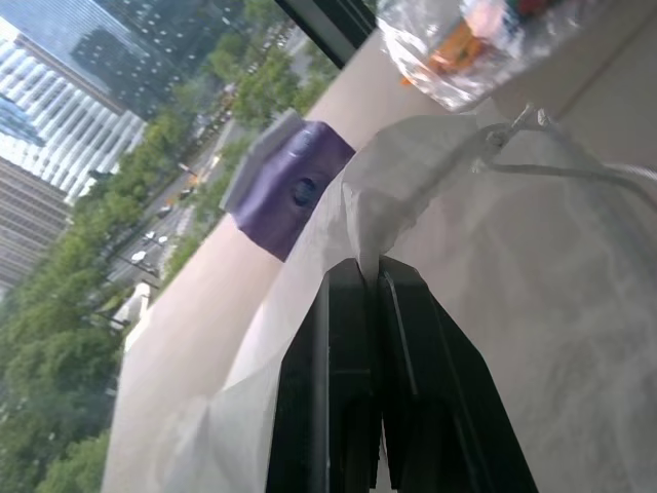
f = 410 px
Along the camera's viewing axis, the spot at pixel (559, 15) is 10.1 inches out.
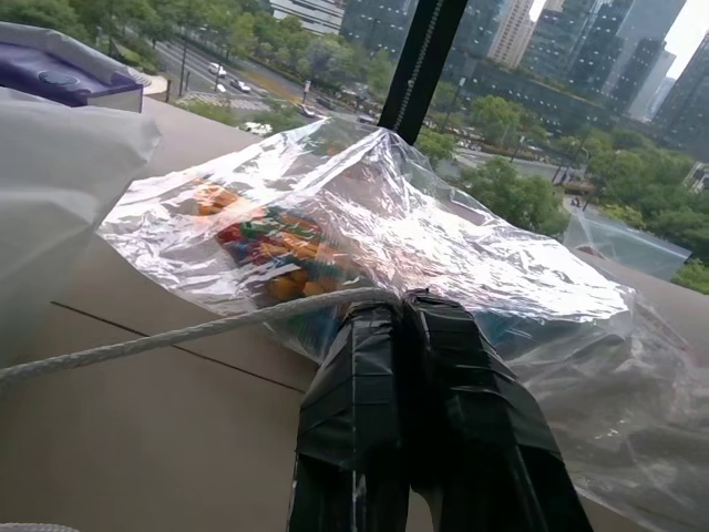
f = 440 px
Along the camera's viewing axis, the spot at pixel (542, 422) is 2.5 inches out.
